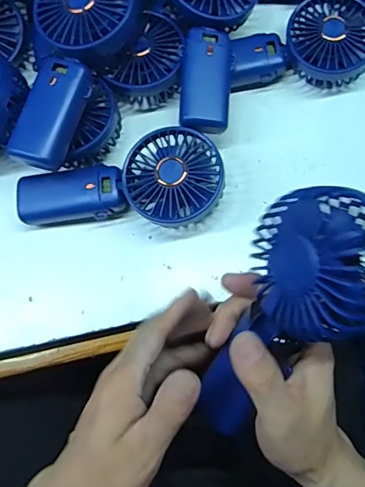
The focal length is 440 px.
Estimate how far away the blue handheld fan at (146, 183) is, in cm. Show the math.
Edges: (18, 180), (224, 180)
Real size: about 18.1 cm
Size in the image = 224 - 18 = 206 px
Distance from the camera = focal length * real size / size in the image = 440 * 18.1 / 206 = 38.7 cm
